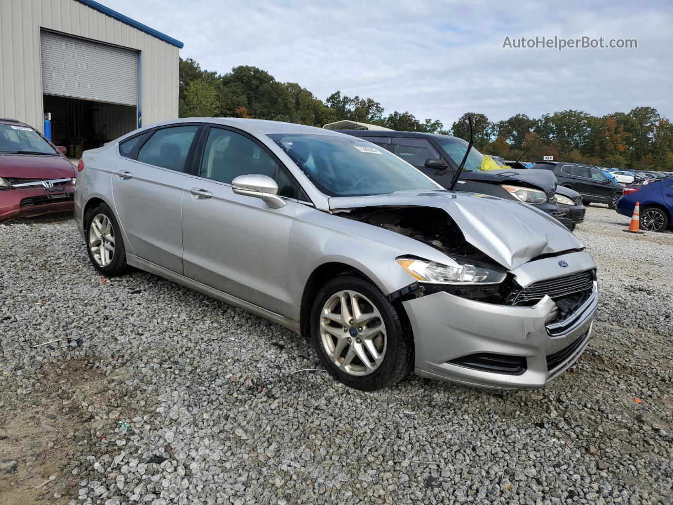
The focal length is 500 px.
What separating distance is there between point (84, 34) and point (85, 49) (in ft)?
1.80

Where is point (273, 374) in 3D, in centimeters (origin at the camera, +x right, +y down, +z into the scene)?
(-39, 76, 309)

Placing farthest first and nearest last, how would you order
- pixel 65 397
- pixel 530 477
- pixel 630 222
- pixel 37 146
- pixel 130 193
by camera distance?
pixel 630 222, pixel 37 146, pixel 130 193, pixel 65 397, pixel 530 477

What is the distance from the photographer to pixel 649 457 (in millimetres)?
2451

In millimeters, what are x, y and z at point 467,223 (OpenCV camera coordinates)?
(737, -161, 2793)

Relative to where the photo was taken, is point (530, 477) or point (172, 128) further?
point (172, 128)

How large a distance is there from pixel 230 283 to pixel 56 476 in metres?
1.64

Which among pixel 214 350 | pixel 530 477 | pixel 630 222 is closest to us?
pixel 530 477

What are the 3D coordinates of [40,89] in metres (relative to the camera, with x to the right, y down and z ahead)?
(-9.49, -5.22, 15.95)

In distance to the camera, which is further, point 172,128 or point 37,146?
point 37,146

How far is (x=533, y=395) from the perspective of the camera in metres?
3.01

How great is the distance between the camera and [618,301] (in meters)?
5.09

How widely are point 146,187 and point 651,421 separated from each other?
388 cm

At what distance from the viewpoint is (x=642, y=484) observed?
225 cm

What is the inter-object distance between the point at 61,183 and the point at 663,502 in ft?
26.2

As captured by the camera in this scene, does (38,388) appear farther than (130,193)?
No

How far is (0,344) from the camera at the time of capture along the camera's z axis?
3252 mm

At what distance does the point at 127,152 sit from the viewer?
4.55 metres

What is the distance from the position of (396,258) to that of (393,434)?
903 millimetres

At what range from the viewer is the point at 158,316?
3879mm

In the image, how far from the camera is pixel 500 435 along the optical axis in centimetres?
259

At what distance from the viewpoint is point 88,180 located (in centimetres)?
476

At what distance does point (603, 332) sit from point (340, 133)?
9.39ft
